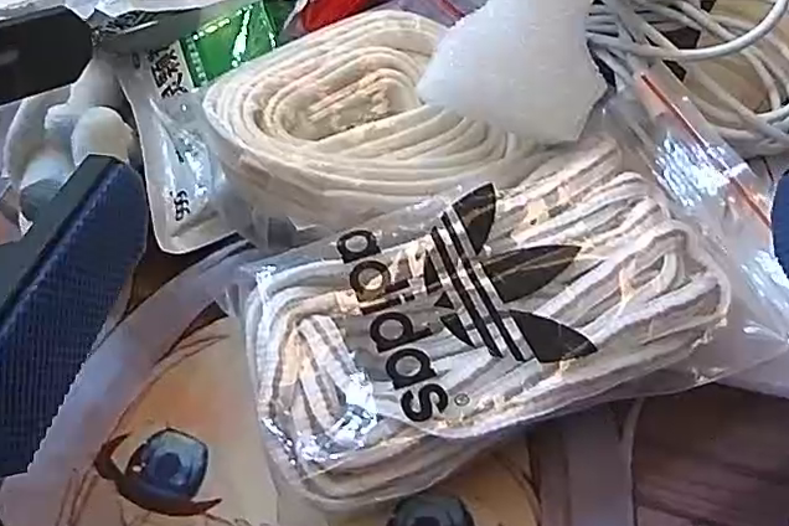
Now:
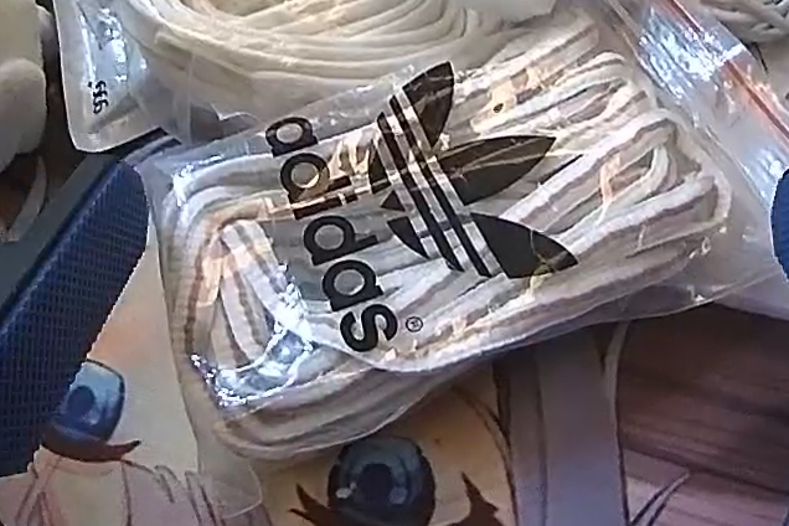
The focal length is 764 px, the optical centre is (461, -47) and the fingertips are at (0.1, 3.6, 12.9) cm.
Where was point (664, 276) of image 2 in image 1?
[672, 360]
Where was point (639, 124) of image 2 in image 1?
[653, 234]
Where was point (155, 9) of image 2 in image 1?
[238, 136]
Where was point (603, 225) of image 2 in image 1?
[621, 318]
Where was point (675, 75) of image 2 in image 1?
[686, 189]
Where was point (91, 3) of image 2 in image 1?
[171, 122]
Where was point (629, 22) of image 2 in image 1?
[648, 143]
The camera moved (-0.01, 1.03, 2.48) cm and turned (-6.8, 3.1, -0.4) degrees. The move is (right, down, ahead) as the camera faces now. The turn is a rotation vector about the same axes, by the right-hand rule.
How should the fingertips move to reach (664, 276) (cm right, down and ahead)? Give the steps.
Match in image 1: (672, 360)
Lens distortion: too large to triangulate
Depth by eye ≈ 11.6 cm
Right of the camera ≈ 3.4 cm
Down from the camera ≈ 5.4 cm
Offset = (right, down, depth) - fingertips = (3.4, 5.4, 11.6) - (0.1, 3.6, 12.9) = (3.3, 1.8, -1.3) cm
Between the fingers? maybe
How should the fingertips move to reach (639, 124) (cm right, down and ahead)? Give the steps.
Match in image 1: (653, 234)
Lens distortion: too large to triangulate
Depth by eye ≈ 12.8 cm
Right of the camera ≈ 3.1 cm
Down from the camera ≈ 3.0 cm
Offset = (right, down, depth) - fingertips = (3.1, 3.0, 12.8) - (0.1, 3.6, 12.9) = (3.0, -0.6, -0.1) cm
Between the fingers? maybe
